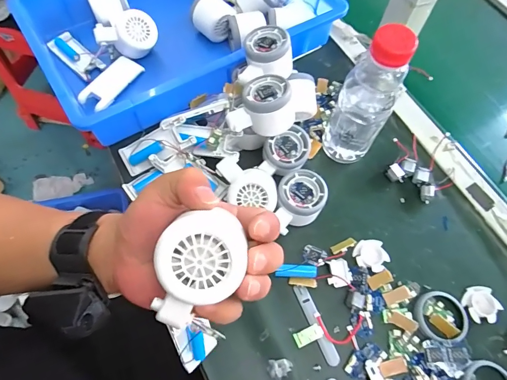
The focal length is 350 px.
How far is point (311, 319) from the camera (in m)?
0.394
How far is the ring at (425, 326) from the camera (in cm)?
40.1
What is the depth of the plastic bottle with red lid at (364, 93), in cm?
41.1
